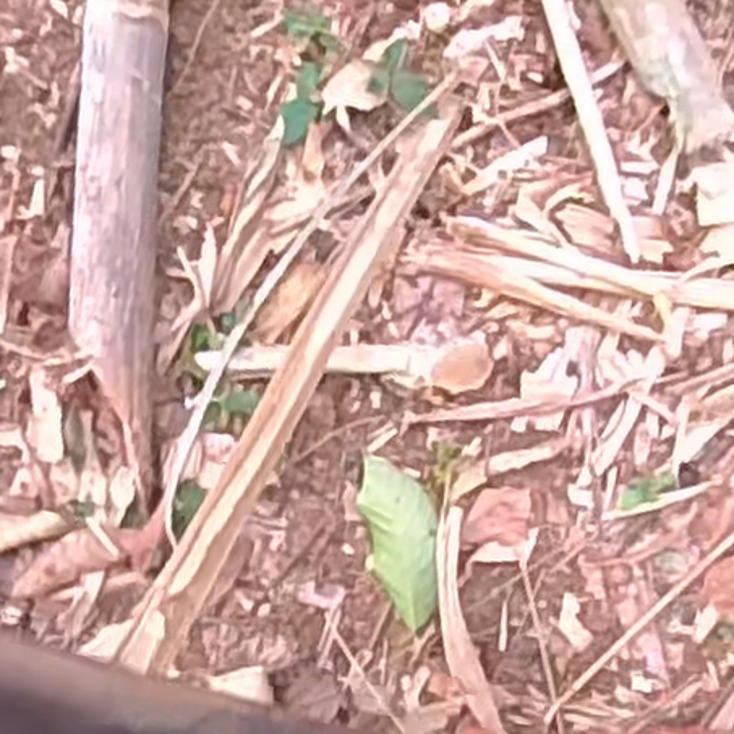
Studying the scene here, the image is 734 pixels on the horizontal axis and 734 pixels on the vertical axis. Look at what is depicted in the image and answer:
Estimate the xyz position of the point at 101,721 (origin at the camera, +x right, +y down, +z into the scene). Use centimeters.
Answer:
(-8.0, 10.7, 33.8)

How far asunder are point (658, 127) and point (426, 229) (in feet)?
0.41

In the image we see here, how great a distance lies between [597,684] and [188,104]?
350 mm

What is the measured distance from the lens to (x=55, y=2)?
594mm

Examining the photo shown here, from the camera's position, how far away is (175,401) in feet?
1.88

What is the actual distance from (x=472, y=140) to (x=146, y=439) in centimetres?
21.6

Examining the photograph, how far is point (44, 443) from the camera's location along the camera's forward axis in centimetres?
57.0

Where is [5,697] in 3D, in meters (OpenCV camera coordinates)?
(-0.109, 0.100, 0.341)

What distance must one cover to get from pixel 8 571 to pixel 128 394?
112 mm

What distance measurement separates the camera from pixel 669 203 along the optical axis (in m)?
0.55

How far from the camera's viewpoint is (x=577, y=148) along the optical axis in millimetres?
557

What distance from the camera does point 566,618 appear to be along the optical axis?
0.54 m

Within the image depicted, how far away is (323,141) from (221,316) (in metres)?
0.10

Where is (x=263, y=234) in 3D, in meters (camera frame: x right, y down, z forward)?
(-0.051, -0.065, 0.566)

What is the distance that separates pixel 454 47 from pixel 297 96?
80mm

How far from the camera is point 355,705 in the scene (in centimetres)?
54.5

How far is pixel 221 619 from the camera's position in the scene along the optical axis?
1.844 feet

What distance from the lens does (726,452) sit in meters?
0.54
